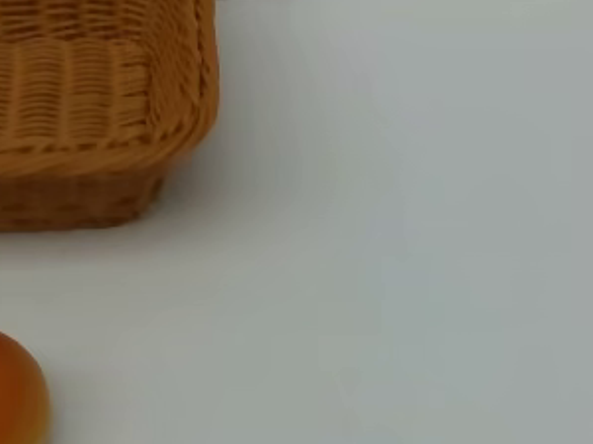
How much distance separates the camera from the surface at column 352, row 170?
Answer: 57.7 centimetres
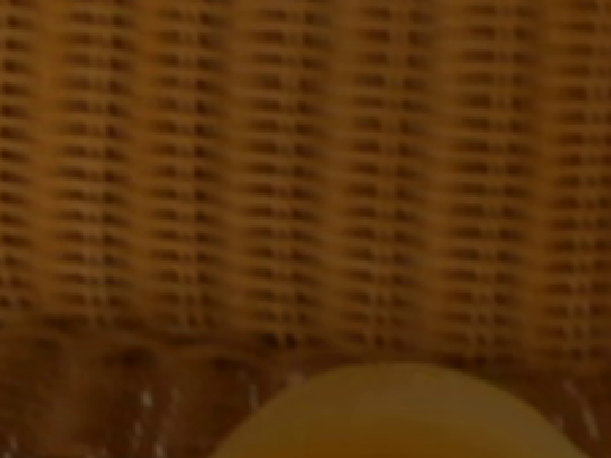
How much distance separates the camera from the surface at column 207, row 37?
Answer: 25.1 centimetres
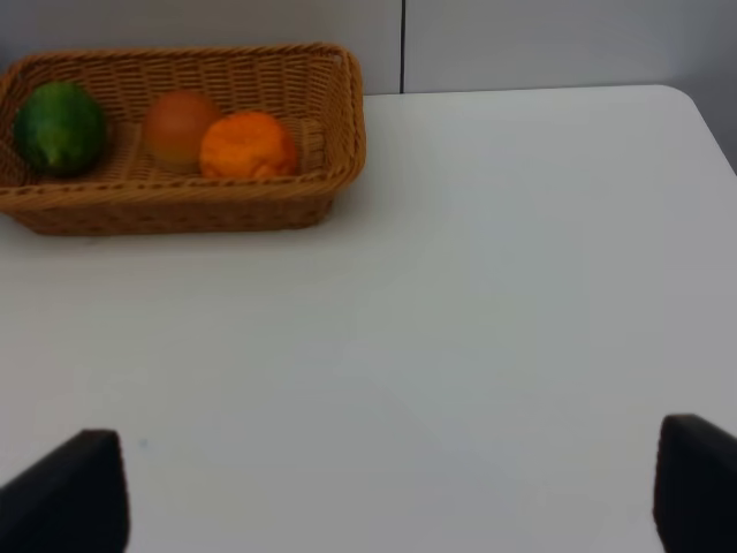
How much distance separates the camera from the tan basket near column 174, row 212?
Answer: 50.7 centimetres
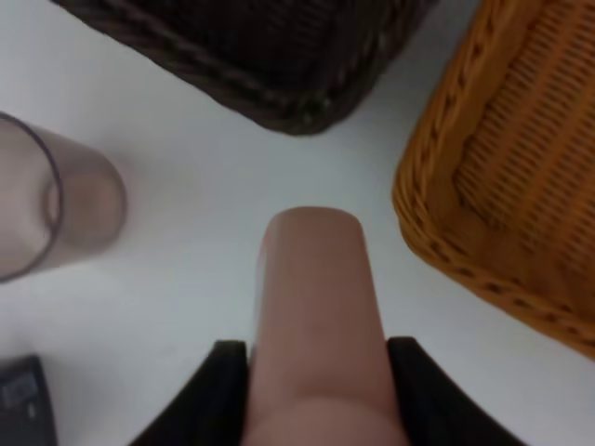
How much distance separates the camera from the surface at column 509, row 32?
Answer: 26.4 centimetres
